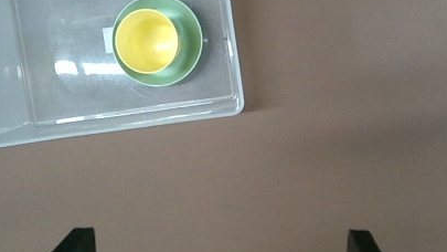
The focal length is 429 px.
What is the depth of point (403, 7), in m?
0.59
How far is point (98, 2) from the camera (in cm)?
59.8
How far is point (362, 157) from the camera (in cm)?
60.7
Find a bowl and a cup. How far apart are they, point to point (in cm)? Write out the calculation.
Bowl: pixel (188, 49), depth ≈ 55.4 cm
Cup: pixel (147, 40), depth ≈ 53.9 cm
Difference in the image plane ≈ 5.0 cm
Depth difference = 55.4 - 53.9 = 1.5 cm
Total distance = √(difference in the image plane² + depth difference²) = √(5.0² + 1.5²) = 5.2 cm
